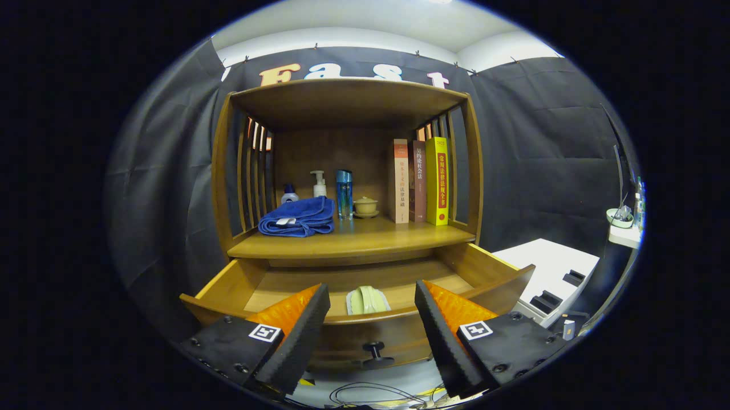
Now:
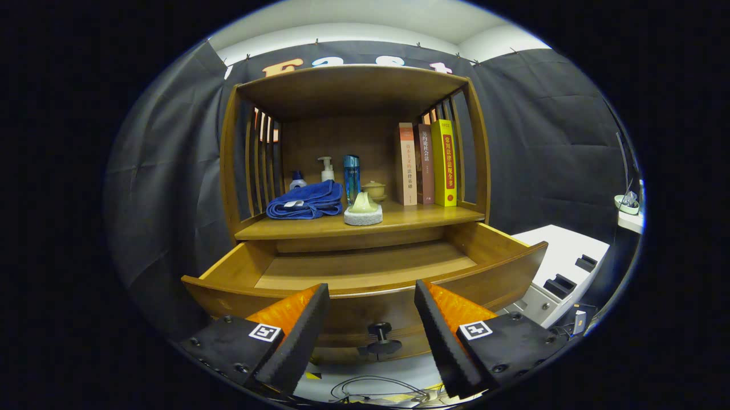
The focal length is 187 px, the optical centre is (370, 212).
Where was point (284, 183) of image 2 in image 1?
[276, 195]
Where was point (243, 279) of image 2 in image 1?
[237, 294]
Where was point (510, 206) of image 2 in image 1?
[501, 222]
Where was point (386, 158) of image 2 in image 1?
[379, 172]
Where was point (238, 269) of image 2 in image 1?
[232, 285]
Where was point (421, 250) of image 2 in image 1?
[411, 267]
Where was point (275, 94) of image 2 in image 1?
[268, 104]
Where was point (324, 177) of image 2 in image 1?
[316, 192]
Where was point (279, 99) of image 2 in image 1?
[273, 109]
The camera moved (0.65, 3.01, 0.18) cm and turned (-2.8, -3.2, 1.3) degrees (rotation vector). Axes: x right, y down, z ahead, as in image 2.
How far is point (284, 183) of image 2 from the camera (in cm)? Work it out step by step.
Same point in image 1: (276, 195)
Lens distortion: too large to triangulate
Depth ~ 64.3 cm
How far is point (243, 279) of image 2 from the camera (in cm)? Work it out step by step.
Same point in image 1: (237, 294)
Lens distortion: too large to triangulate
Depth ~ 28.8 cm
